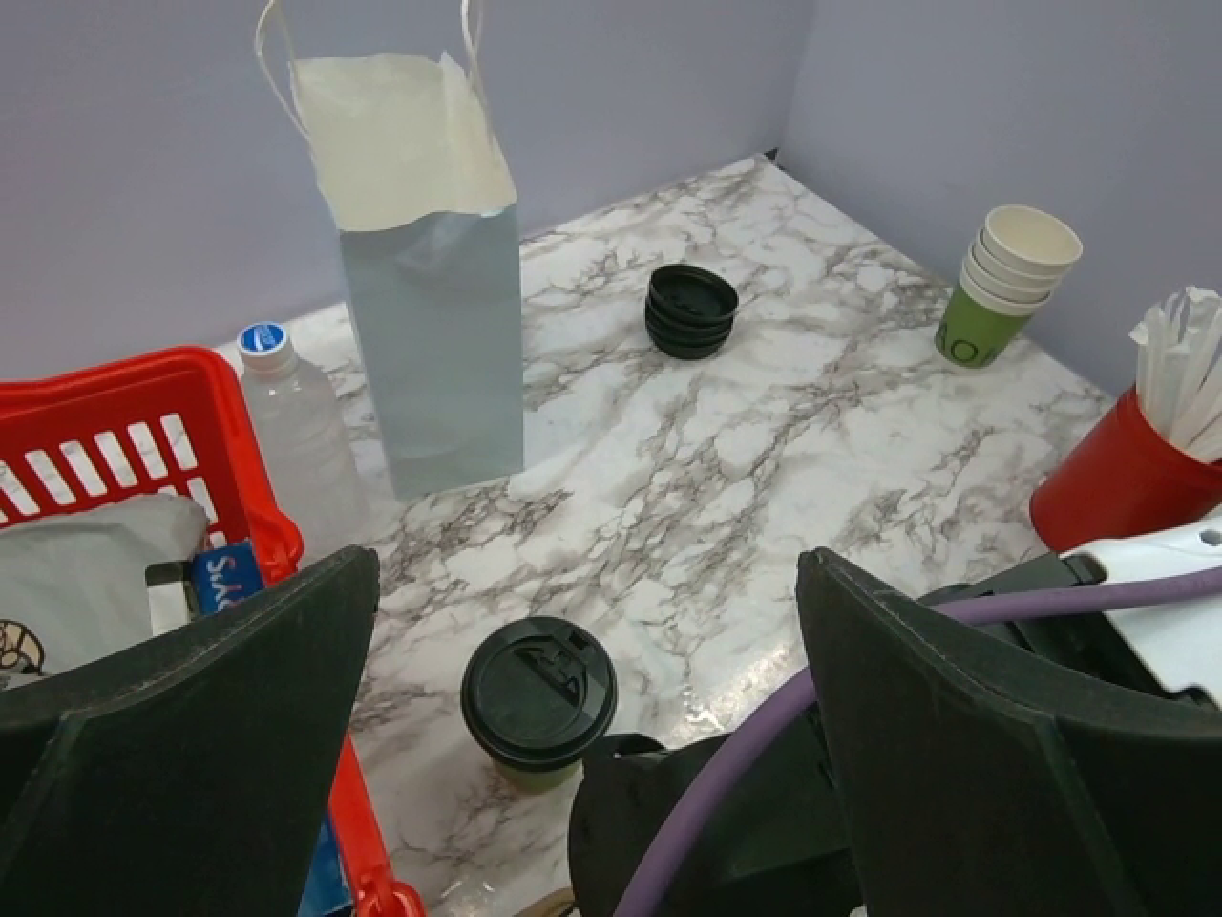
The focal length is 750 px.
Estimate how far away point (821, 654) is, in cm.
13.1
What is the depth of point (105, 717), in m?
0.070
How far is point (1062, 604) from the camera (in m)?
0.212
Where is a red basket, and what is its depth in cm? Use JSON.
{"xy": [128, 444], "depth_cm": 40.0}
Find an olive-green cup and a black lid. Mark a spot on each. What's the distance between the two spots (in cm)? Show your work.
Olive-green cup: pixel (982, 323), depth ≈ 73.7 cm
Black lid: pixel (541, 696), depth ≈ 42.4 cm
Difference across the image ≈ 48.9 cm
Depth difference = 73.7 − 42.4 = 31.3 cm
Straight-line distance = √(difference across the image² + depth difference²) = √(48.9² + 31.3²) = 58.1 cm
